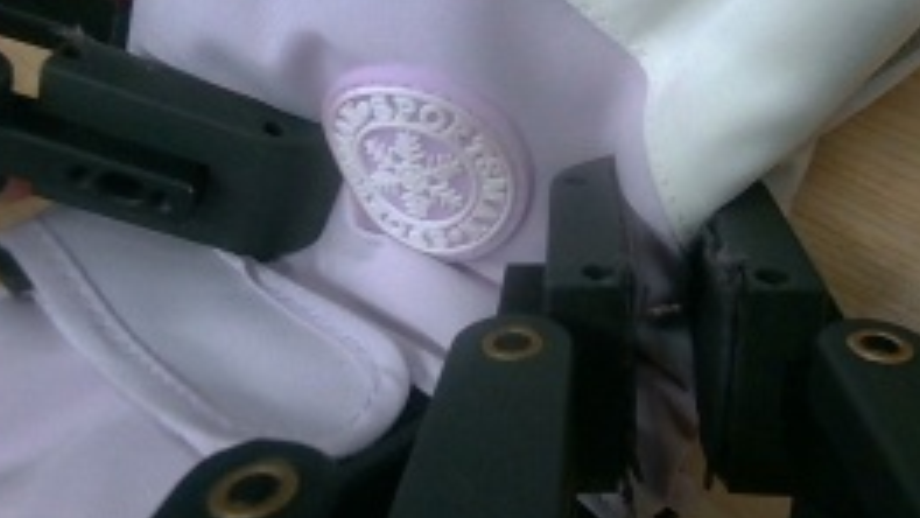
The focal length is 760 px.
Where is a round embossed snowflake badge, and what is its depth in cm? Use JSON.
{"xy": [432, 155], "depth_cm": 9.3}
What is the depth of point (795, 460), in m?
0.080
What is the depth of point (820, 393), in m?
0.070
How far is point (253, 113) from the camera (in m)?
0.091
